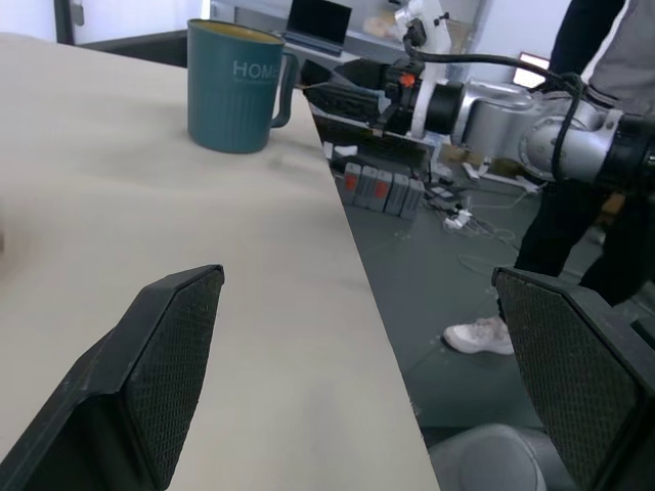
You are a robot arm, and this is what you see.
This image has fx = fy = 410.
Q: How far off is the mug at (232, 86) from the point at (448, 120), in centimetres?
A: Around 19.6cm
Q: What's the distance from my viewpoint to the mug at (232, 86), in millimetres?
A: Around 348mm
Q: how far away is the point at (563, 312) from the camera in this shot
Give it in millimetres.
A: Around 74mm
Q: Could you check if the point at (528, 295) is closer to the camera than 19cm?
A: Yes
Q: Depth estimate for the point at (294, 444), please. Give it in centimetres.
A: Around 16.0cm
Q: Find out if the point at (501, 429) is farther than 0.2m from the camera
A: Yes
